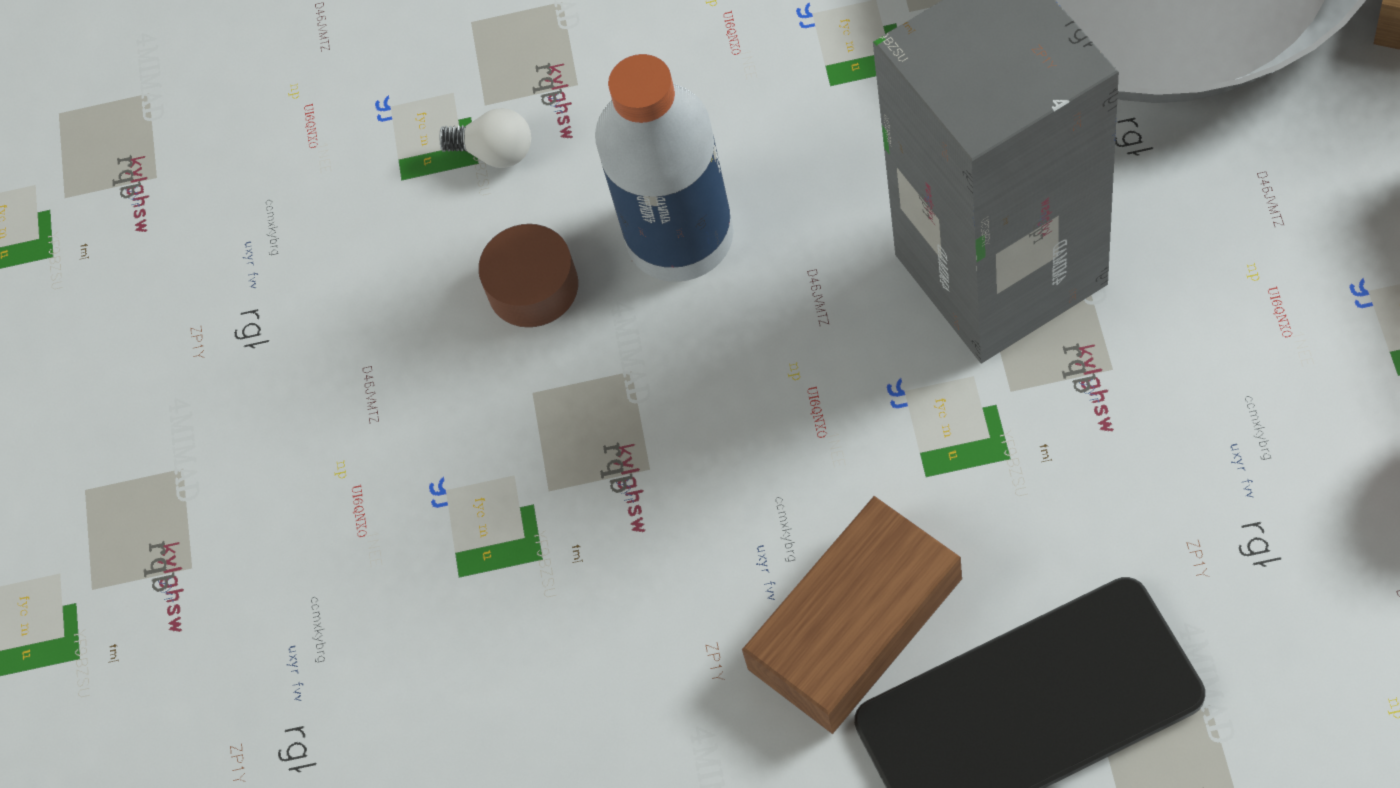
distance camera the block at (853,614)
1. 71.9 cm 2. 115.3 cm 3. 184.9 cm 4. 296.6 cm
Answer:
2
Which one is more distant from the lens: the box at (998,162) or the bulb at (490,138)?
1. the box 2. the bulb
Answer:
2
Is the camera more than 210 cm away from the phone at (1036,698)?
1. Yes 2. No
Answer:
2
